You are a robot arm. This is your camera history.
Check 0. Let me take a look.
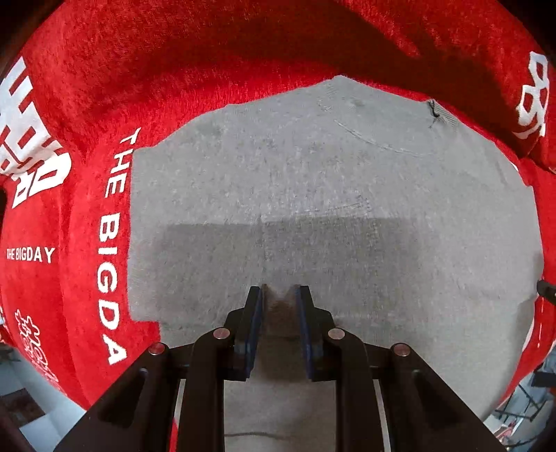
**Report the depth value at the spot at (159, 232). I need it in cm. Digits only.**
14.8

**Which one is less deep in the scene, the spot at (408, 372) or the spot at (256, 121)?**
spot at (408, 372)

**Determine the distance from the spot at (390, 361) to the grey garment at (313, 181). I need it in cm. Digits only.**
12.3

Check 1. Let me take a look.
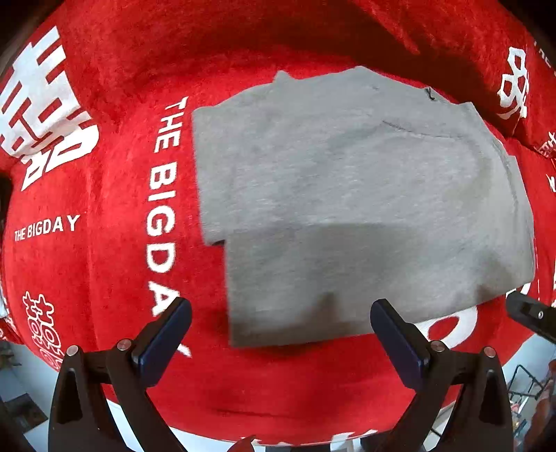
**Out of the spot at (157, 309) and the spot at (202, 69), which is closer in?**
spot at (157, 309)

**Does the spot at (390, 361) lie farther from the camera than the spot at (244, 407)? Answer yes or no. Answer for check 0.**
no

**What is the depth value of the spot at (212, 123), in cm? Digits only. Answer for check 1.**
20.1

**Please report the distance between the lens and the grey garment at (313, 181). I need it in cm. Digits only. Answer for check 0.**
14.8

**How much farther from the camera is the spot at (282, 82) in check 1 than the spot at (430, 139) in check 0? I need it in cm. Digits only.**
5.6

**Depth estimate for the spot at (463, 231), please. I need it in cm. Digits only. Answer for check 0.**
12.7

